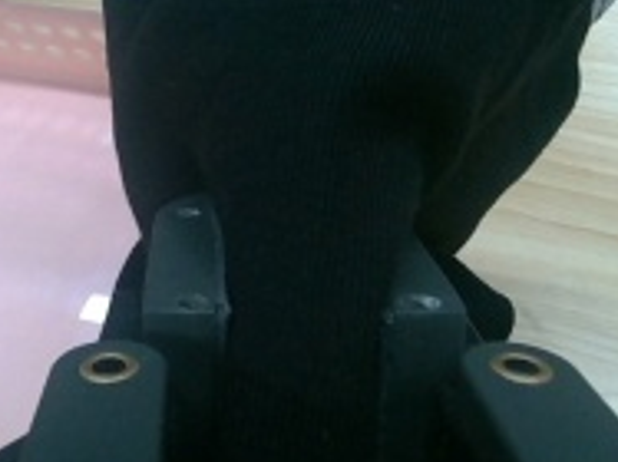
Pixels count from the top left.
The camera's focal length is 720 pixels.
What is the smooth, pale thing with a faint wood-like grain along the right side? A wood-grain surface
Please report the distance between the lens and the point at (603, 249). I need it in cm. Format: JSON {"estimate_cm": 26.7}
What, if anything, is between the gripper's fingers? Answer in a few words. Black ribbed fabric
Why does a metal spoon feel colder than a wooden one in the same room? Metal conducts heat away from your hand faster than wood does.
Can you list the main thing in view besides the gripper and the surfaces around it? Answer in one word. Cloth
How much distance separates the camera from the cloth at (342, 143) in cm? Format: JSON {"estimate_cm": 8.1}
